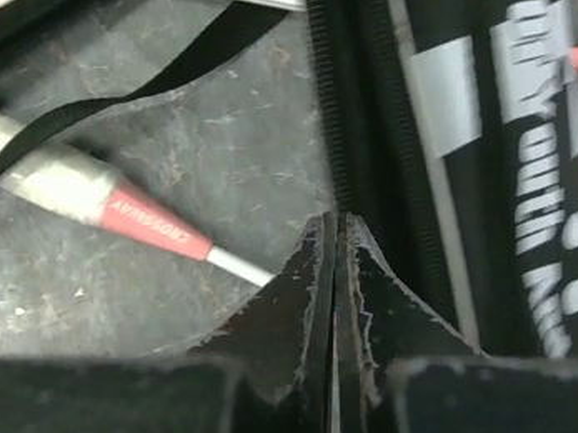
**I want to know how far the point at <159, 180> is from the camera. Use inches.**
approximately 11.9 inches

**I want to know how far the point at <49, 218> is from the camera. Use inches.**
approximately 11.8 inches

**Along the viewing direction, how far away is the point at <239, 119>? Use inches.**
approximately 12.0 inches

